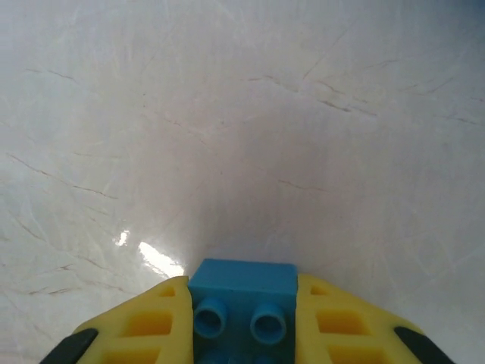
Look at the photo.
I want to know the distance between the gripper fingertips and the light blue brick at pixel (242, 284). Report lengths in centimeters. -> 1.3 centimeters
